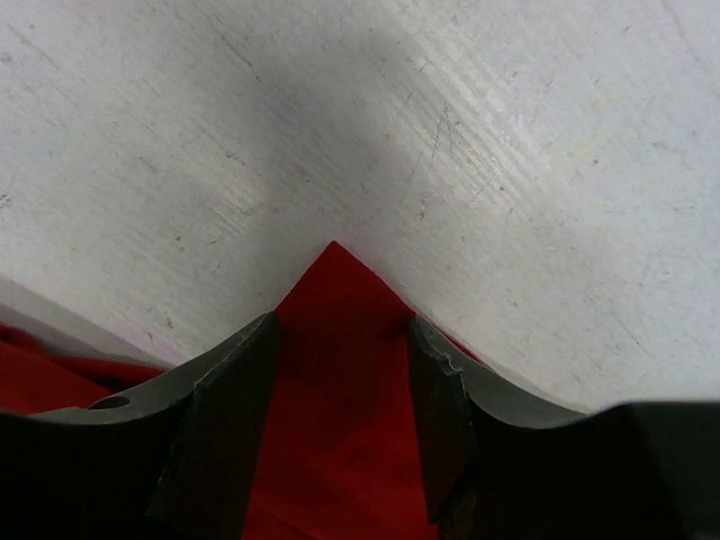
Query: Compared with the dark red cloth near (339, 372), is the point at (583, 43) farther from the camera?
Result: No
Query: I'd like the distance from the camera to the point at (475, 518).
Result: It's about 2.9 in away.
